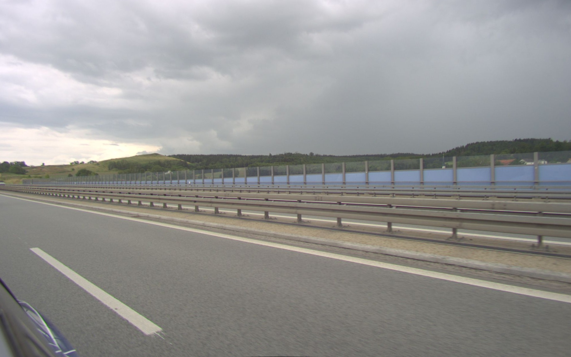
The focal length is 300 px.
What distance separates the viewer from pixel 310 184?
26591 mm

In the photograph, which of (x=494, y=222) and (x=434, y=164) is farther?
(x=434, y=164)

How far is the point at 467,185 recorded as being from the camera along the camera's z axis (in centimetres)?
1749

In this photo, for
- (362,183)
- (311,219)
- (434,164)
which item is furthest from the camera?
(362,183)

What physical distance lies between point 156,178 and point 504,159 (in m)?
42.4

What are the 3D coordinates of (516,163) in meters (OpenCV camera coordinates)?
(13.50, -0.76, 17.02)

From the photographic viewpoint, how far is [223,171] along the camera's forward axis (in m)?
34.8

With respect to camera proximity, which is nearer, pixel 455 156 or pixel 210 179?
pixel 455 156

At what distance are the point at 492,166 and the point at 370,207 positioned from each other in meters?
15.2

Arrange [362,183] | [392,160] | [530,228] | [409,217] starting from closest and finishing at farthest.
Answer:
1. [530,228]
2. [409,217]
3. [392,160]
4. [362,183]

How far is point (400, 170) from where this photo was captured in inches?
839

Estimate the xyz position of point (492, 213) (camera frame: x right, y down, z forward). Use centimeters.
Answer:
(378, 63, 532)

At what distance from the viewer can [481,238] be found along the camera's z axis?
234 inches

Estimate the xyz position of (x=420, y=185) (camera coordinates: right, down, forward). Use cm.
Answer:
(904, 49, 1922)

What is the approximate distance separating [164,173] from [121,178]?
52.5 ft

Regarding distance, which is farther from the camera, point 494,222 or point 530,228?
point 494,222

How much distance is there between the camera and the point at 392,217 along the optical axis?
6503 millimetres

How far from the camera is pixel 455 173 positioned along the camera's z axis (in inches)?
747

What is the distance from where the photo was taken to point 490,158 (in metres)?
17.8

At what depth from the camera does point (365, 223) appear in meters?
8.88

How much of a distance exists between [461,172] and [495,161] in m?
1.88

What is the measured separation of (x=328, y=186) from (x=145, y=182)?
34305 mm

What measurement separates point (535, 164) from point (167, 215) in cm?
1928
